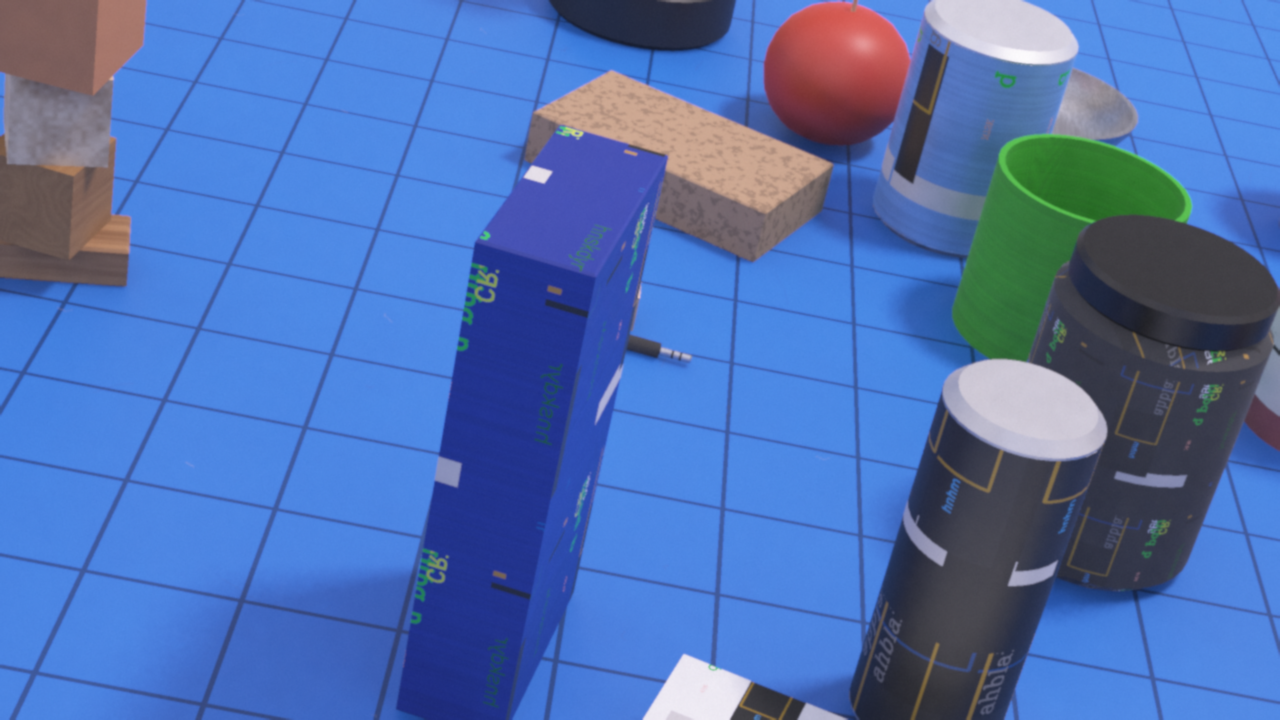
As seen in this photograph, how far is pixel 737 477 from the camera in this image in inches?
33.96

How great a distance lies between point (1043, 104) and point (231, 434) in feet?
1.38

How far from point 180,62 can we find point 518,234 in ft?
1.65

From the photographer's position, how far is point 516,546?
66.7 centimetres

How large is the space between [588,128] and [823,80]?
0.432 feet

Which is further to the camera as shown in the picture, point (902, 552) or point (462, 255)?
point (462, 255)

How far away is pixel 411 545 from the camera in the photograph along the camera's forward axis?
0.79 metres

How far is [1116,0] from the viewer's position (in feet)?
4.60

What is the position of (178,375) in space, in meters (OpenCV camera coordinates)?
(-0.179, 0.006, 0.850)

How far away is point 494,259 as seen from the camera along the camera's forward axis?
62.1cm

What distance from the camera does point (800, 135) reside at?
113.0 centimetres

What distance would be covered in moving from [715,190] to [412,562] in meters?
0.30

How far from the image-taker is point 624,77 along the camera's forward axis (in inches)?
43.13

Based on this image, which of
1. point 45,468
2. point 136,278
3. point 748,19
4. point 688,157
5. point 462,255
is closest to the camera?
point 45,468

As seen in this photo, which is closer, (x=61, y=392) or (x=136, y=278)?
(x=61, y=392)

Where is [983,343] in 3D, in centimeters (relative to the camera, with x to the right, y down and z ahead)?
(15.4, -0.7, 98.0)

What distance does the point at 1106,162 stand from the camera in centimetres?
100.5
